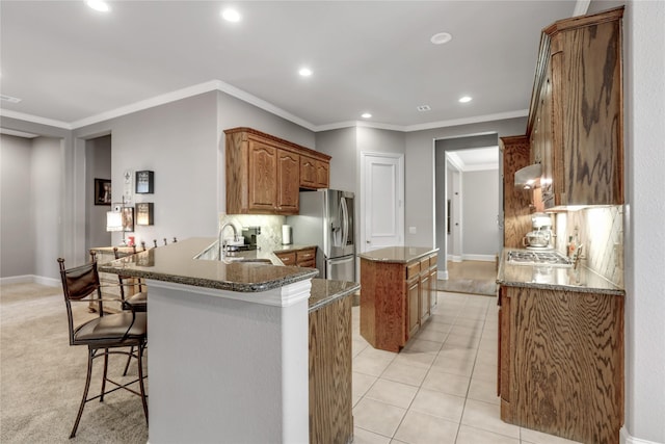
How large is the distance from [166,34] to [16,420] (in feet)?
10.1

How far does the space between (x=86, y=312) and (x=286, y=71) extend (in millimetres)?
4091

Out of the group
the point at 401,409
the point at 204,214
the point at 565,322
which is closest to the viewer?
the point at 565,322

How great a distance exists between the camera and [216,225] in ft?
13.2

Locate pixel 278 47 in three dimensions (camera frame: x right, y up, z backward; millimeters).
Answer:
(-513, 1674, -3209)

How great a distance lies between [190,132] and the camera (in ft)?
13.8

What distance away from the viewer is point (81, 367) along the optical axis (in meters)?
2.83

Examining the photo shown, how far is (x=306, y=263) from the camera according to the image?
4.68 meters

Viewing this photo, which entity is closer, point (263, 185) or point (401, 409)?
point (401, 409)

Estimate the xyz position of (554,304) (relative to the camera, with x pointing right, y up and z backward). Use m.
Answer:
(1.28, -0.47, -1.93)

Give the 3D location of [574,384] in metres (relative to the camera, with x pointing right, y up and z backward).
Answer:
(1.35, -0.91, -1.87)

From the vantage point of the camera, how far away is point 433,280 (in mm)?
4188

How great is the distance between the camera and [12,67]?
3576 millimetres

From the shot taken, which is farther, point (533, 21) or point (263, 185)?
point (263, 185)

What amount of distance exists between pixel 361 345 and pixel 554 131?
8.05 feet

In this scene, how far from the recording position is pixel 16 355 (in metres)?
3.09

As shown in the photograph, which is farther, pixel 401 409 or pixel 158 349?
pixel 401 409

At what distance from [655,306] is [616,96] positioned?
109cm

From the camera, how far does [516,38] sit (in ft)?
10.1

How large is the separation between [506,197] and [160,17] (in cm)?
443

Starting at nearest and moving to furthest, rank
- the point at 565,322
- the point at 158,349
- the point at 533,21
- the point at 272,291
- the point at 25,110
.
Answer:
the point at 272,291 < the point at 158,349 < the point at 565,322 < the point at 533,21 < the point at 25,110

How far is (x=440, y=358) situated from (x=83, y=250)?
5948 millimetres

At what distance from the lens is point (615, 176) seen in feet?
5.95
